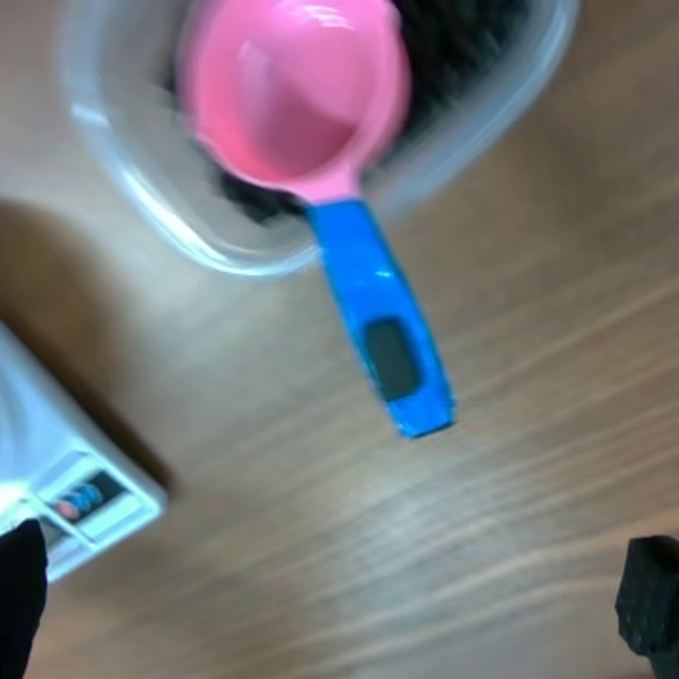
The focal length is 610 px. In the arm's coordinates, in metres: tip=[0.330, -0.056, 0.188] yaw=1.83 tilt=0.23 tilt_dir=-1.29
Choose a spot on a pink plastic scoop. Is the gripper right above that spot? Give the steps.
Pink plastic scoop: pixel (293, 74)
Going straight down, the gripper lands at: (450, 232)
Error right in the image ~ -0.052 m
Error up in the image ~ 0.066 m
Image right, in the arm's axes = (cos(yaw), sin(yaw)) = (cos(1.83), sin(1.83)) = (-0.256, 0.967)
Image up, in the arm's axes = (-sin(yaw), cos(yaw)) = (-0.967, -0.256)
Move = error right * image right + error up * image up = -0.052 * (-0.256, 0.967) + 0.066 * (-0.967, -0.256) = (-0.051, -0.067) m
Goal = tip + move = (0.330, -0.056) + (-0.051, -0.067) = (0.279, -0.123) m
Length of the move = sqrt((-0.051)**2 + (-0.067)**2) = 0.084 m
Lined up (within 0.02 m)? 0.084 >= 0.02, so no
